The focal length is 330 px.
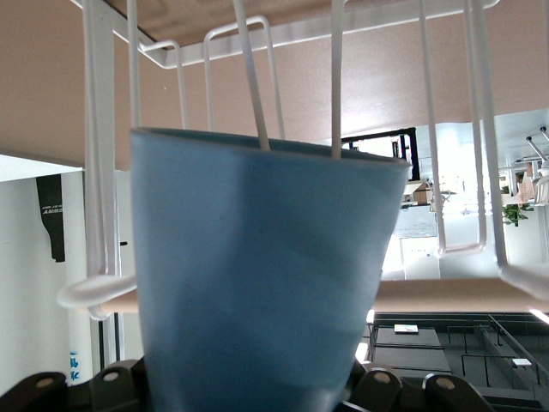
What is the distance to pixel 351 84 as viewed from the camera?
33.1cm

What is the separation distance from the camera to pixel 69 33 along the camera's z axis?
0.220 m

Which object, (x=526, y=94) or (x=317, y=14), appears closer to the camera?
(x=317, y=14)

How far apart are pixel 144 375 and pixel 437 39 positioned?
0.956 ft

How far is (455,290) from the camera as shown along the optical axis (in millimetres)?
131

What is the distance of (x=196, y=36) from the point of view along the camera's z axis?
22.8 cm

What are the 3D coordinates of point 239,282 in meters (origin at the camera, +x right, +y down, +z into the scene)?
(-0.010, 0.020, 0.089)

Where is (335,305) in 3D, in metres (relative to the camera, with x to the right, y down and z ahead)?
(0.017, 0.027, 0.095)

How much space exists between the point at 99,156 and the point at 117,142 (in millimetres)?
337

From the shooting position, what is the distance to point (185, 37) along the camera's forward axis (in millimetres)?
227

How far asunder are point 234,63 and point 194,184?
0.219m

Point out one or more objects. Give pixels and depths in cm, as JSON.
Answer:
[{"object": "cup", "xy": [258, 283], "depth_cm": 8.9}]

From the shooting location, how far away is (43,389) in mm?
99

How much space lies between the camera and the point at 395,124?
18.91 inches

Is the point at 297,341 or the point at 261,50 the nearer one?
the point at 297,341

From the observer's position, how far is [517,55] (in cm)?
28.8

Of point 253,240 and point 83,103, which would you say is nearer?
point 253,240

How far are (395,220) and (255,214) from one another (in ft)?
0.131
